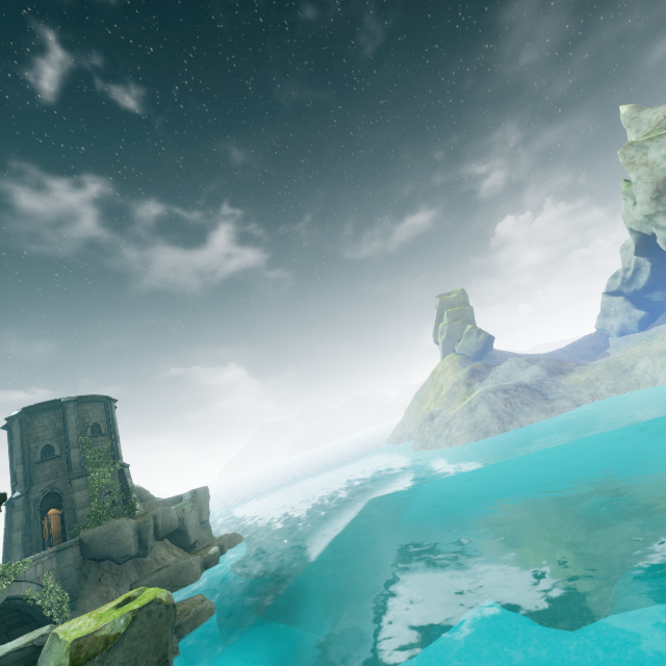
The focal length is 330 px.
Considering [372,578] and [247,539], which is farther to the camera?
[247,539]

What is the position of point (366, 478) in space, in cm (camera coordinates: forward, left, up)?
(6075, -617, -2648)

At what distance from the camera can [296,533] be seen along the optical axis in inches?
2271

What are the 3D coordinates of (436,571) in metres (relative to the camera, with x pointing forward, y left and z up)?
(26.20, -8.15, -18.79)

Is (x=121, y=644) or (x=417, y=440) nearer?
(x=121, y=644)

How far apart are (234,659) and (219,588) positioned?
11.4 m

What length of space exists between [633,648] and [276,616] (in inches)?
1077

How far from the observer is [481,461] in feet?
107

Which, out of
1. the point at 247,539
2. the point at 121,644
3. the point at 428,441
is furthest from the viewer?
the point at 247,539

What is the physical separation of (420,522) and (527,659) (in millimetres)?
24330

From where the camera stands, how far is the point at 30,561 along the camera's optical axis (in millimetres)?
16328

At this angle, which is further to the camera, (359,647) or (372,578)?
(372,578)

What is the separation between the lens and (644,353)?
33.6 meters

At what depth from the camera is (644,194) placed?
41.0 m

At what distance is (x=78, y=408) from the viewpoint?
2564cm

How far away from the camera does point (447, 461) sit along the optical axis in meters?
35.9

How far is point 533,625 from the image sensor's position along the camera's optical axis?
28.7 feet

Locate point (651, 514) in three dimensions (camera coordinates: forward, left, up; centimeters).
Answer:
(1964, -1881, -1071)

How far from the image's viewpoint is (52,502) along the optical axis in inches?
896

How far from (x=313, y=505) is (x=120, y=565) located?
4763 cm

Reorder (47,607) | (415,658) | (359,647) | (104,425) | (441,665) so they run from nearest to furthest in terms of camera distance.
(441,665)
(415,658)
(47,607)
(359,647)
(104,425)

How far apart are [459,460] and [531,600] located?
558 inches

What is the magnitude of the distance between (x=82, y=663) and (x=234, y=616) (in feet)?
50.6
